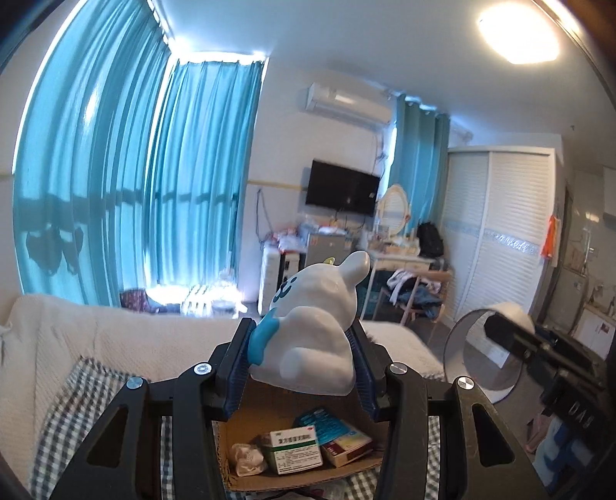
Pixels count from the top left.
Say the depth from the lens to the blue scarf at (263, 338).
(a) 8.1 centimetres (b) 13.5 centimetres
a
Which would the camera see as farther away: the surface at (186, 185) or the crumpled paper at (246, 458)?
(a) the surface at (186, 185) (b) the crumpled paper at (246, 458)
a
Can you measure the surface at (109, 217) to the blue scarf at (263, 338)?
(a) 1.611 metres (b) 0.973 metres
a
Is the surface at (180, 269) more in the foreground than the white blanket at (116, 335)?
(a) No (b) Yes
a
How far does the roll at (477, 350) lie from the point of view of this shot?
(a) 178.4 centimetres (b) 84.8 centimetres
a
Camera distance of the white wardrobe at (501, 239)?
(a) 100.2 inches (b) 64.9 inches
b
